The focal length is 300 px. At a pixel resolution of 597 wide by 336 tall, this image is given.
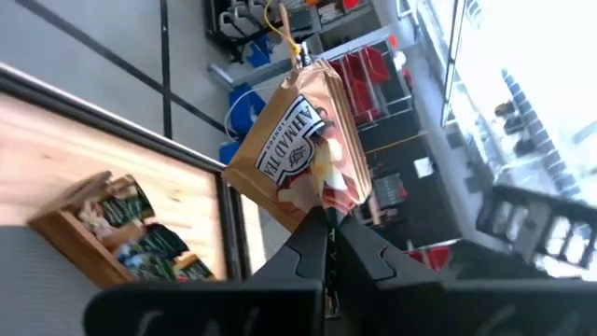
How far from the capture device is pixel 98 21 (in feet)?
5.347

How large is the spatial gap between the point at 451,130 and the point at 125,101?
4260 millimetres

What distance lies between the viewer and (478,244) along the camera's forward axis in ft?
0.581

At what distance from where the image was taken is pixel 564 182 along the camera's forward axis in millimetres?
3143

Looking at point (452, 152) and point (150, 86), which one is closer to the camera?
point (150, 86)

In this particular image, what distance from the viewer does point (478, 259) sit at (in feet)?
0.569

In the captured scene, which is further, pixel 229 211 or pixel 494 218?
pixel 229 211

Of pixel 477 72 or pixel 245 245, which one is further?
pixel 477 72

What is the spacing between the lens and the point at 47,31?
52.42 inches

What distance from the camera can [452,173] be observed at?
435.1 centimetres

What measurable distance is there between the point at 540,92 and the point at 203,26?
139.91 inches

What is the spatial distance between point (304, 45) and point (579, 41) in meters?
2.449

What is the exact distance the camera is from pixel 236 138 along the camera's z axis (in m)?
2.600

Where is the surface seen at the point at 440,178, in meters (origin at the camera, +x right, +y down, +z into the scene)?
(2.042, 0.116, 4.395)

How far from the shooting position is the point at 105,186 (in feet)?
1.215

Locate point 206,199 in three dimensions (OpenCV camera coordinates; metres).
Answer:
(-0.203, 0.061, 0.650)

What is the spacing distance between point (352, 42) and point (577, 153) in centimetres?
358.9
